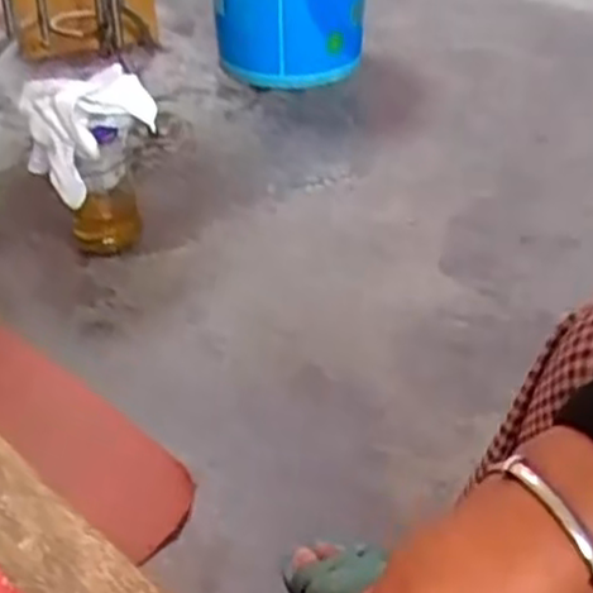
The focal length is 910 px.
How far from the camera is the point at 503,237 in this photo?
1.25 meters

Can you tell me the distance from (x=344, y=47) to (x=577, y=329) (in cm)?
130.1

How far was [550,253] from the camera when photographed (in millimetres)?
1210

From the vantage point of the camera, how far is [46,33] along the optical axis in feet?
5.31

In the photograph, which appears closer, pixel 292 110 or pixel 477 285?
pixel 477 285

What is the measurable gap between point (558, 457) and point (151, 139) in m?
1.24

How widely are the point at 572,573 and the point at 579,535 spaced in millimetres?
12

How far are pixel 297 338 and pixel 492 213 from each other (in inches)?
15.19

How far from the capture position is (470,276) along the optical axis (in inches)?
45.93

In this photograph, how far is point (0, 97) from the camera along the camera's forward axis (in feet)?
5.25

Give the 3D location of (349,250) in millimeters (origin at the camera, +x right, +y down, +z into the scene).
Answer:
(73, -62, 1259)

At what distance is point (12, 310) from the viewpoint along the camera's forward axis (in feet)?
3.71

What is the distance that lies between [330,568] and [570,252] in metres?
0.63

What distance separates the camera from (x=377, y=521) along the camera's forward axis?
855 millimetres

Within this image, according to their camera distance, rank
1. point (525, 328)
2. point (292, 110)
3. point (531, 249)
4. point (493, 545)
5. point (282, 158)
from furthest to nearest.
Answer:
point (292, 110)
point (282, 158)
point (531, 249)
point (525, 328)
point (493, 545)

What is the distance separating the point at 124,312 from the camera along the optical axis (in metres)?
1.11

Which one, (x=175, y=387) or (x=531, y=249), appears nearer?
(x=175, y=387)

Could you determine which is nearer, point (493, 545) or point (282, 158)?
point (493, 545)

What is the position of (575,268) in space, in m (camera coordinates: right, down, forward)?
(0.368, -0.036, 1.197)

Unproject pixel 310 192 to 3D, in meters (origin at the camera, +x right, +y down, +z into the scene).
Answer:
(0.021, -0.151, 1.343)

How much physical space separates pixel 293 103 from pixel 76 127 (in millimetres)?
609

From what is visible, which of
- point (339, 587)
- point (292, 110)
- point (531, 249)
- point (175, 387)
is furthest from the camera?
point (292, 110)

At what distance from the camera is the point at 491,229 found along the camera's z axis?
1262 millimetres
